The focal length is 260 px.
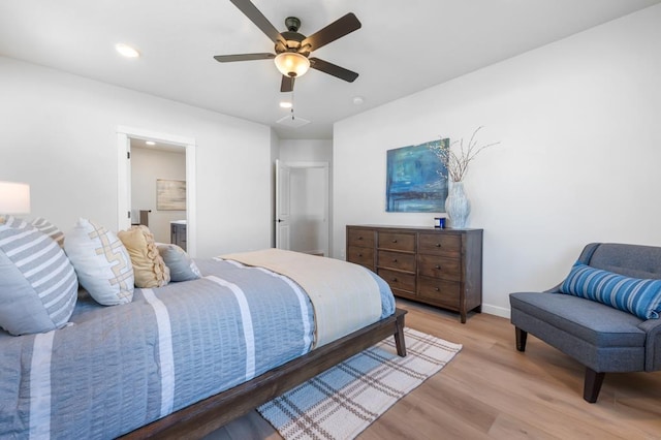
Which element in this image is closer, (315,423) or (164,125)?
(315,423)

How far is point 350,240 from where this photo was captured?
346 cm

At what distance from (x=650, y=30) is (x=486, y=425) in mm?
2984

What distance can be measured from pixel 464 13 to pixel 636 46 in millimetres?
1340

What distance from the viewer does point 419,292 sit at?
9.22 feet

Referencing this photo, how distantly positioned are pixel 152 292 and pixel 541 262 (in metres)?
3.06

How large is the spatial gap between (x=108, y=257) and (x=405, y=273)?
2566 mm

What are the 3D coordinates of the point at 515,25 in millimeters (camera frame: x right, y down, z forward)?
(1510, -1586, 2139)

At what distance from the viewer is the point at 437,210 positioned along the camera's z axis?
10.3ft

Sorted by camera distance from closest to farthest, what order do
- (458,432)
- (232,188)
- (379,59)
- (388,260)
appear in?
(458,432), (379,59), (388,260), (232,188)

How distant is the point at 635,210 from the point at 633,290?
2.85ft

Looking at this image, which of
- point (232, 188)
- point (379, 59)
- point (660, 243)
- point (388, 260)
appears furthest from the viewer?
point (232, 188)

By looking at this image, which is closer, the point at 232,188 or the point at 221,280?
the point at 221,280

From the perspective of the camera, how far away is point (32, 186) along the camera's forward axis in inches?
105

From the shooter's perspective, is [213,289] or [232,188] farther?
[232,188]

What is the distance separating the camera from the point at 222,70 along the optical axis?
2801mm

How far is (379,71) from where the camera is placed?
9.31 feet

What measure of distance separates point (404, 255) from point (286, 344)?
6.37 feet

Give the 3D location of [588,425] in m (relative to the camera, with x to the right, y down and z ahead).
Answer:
(1.28, 1.02, 1.31)

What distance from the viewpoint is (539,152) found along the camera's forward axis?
2.43 meters

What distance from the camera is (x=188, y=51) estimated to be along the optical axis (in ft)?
8.10

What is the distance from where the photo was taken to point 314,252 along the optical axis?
20.2 ft

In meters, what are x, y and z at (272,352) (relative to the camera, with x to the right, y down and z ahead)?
(-0.28, 0.63, 1.24)
